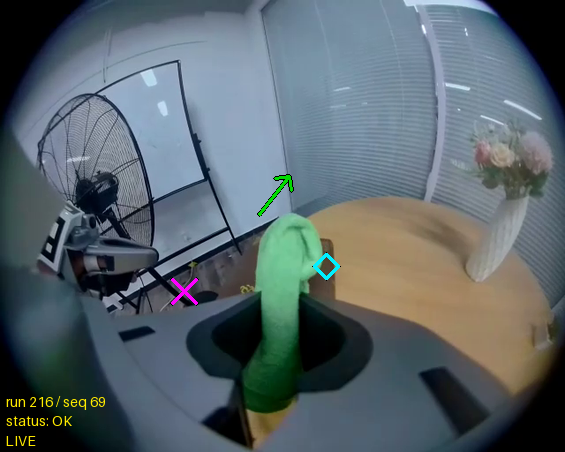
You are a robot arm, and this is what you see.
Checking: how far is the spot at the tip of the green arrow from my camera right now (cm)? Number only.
125.0

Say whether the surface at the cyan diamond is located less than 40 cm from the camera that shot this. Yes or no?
Yes.

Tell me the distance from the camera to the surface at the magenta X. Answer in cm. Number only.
104.6

